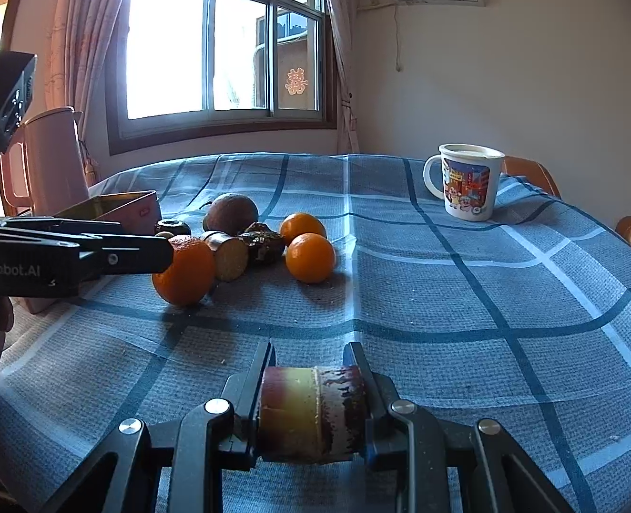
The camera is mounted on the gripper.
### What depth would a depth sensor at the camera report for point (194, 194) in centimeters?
44.0

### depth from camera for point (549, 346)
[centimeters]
13.8

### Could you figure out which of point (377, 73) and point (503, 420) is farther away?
point (377, 73)

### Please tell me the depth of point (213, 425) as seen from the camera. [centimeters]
6.4

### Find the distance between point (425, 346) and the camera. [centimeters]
15.1

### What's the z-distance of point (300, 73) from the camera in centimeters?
208.4

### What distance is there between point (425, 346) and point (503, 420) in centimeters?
6.3

